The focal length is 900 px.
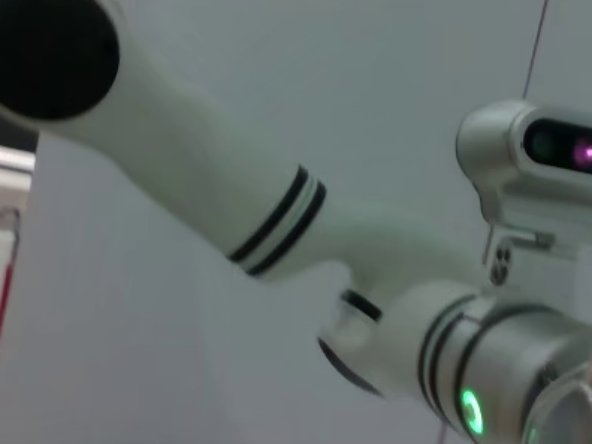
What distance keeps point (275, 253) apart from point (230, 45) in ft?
1.202

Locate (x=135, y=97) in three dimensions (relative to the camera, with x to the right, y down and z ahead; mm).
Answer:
(-61, -48, 349)

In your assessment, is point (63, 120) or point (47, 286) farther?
point (47, 286)

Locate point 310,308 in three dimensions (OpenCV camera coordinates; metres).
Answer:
(0.011, 0.070, 0.727)

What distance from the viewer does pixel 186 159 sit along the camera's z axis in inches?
14.35

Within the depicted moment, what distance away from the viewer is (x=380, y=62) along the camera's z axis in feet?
2.313

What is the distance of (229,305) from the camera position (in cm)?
73.4

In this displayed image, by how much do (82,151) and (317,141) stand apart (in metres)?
0.190

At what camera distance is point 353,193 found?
715mm

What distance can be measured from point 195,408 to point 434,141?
0.289 m

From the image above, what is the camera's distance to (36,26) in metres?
0.336

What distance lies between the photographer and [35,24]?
0.335 m

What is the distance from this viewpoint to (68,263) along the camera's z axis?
2.451 feet

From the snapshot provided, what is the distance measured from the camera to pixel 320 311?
726 millimetres

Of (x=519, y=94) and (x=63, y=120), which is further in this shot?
(x=519, y=94)

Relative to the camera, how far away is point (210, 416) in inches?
29.24

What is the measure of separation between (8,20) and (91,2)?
30mm

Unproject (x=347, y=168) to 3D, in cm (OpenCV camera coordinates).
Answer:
(4.1, -4.3, 71.4)

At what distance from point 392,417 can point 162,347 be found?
19.4 centimetres

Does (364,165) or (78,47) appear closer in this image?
(78,47)

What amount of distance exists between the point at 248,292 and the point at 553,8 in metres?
0.327
